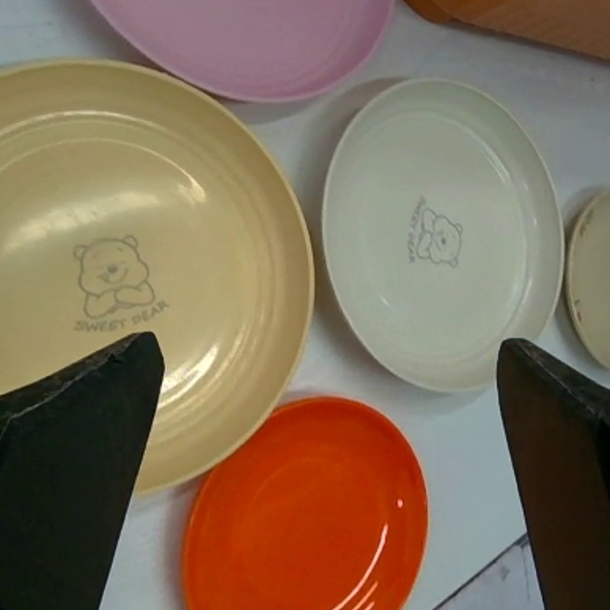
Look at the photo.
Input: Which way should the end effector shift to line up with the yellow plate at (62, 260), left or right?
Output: left
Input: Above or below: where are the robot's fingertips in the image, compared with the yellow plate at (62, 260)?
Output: below
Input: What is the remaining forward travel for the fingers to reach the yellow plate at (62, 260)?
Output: approx. 0.106 meters
